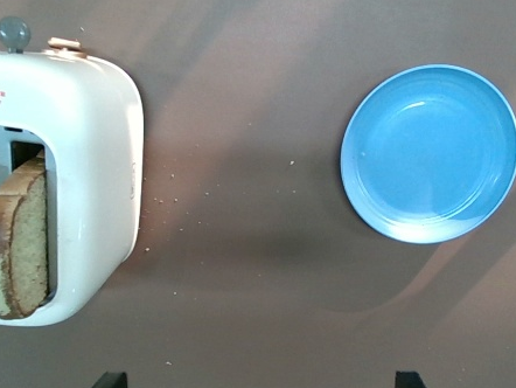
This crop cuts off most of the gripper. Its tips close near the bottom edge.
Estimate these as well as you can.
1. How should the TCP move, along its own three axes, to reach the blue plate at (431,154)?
0.168 m right, then 0.093 m up, then 0.361 m forward
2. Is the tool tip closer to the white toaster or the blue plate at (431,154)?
the white toaster
